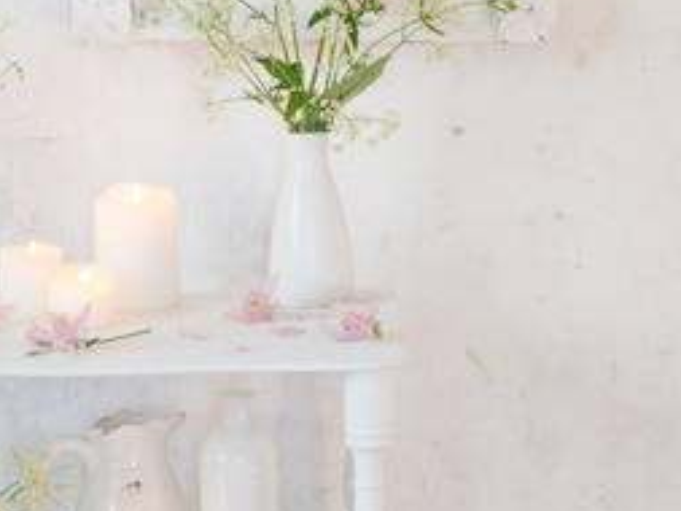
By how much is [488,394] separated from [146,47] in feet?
1.81

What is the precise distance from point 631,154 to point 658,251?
12 cm

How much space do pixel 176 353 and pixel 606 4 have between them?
0.66 m

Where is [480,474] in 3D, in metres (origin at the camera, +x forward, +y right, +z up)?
(2.39, 0.16, -0.25)

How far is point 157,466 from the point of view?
2.22 meters

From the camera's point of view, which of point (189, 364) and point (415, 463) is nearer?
point (189, 364)

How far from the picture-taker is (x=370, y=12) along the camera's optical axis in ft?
7.17

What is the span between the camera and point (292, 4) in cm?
225

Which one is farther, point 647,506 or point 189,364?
point 647,506

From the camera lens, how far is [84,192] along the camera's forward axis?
2333 mm

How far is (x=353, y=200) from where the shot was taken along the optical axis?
7.66 ft

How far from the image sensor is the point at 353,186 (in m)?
2.33

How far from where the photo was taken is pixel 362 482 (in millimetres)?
2034

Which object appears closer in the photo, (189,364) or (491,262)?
(189,364)

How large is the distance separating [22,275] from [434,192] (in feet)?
1.58

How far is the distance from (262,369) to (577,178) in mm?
528

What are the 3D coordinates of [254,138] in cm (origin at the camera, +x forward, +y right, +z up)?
(233, -10, 13)

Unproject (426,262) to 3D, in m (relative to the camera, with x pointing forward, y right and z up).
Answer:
(2.35, 0.10, -0.01)

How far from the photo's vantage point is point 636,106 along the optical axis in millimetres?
2337

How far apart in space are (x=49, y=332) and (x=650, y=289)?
713 millimetres

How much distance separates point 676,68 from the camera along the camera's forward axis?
2.33m
